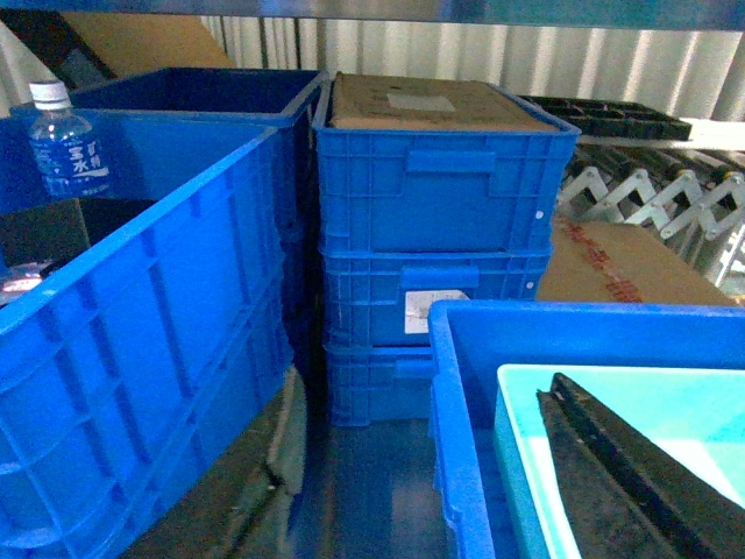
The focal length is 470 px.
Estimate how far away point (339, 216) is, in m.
0.583
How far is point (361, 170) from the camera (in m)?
0.556
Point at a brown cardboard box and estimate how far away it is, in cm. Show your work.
Position in the image: (368, 101)
Endpoints: (333, 100), (526, 112)
Apparent size = √((526 − 333)² + (112 − 100)²) = 193 px
Physical size ≈ 27.5 cm
Depth = focal length × physical size / apparent size = 470 × 27.5 / 193 = 67.0 cm
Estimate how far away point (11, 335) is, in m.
0.202
